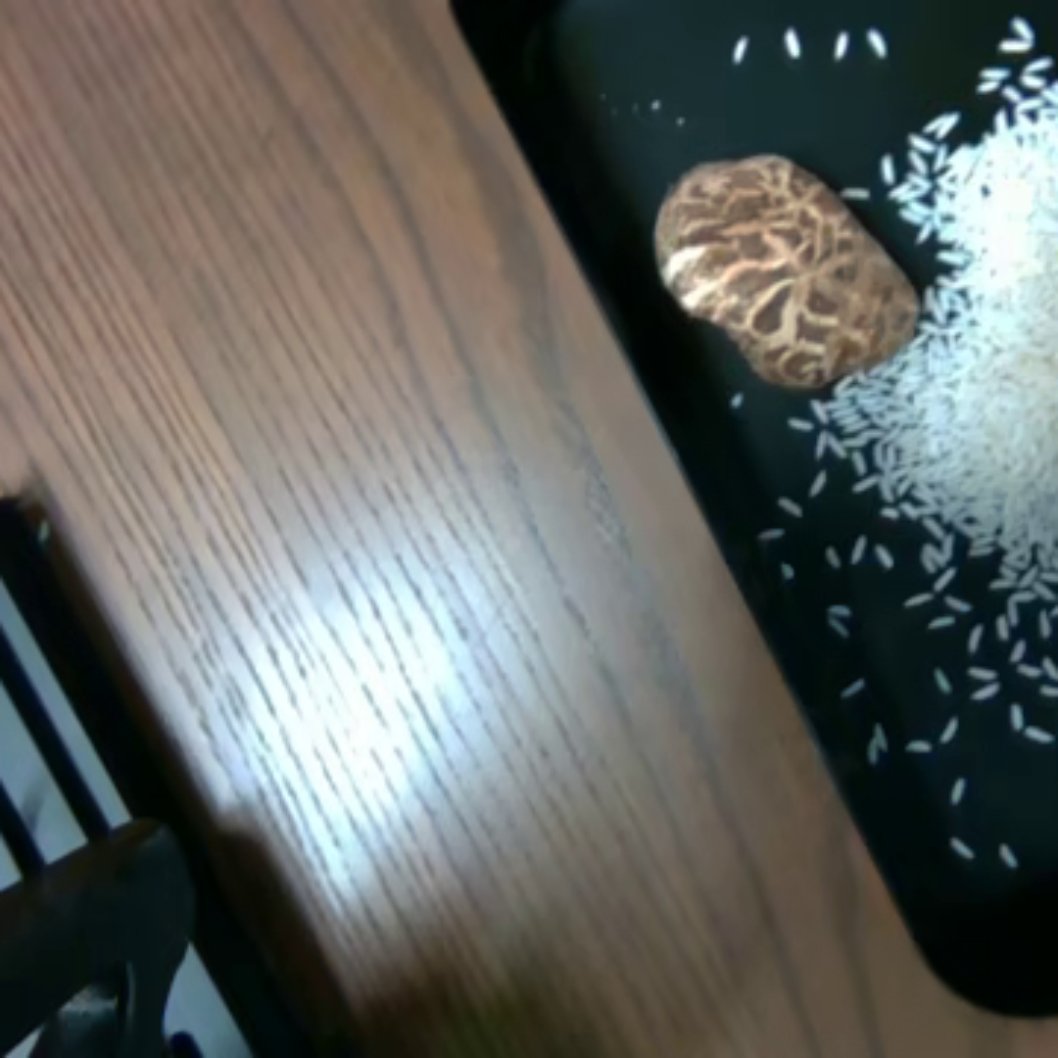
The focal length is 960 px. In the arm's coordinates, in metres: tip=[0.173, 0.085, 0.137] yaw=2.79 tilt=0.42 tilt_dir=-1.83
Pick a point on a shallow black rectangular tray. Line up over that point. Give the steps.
Shallow black rectangular tray: pixel (627, 104)
Going straight down, the gripper lands at: (658, 641)
Gap right in the picture ≈ -0.009 m
Gap up in the picture ≈ 0.135 m
Picture right, in the arm's axes = (cos(yaw), sin(yaw)) = (cos(2.79), sin(2.79)) = (-0.939, 0.344)
Picture up, in the arm's axes = (-sin(yaw), cos(yaw)) = (-0.344, -0.939)
Move = gap right * picture right + gap up * picture up = -0.009 * (-0.939, 0.344) + 0.135 * (-0.344, -0.939) = (-0.038, -0.130) m
New position = tip + move = (0.173, 0.085) + (-0.038, -0.130) = (0.135, -0.045) m
Length of the move = sqrt((-0.038)^2 + (-0.130)^2) = 0.135 m
Already lined up (within 0.02 m)? 0.135 >= 0.02, so no
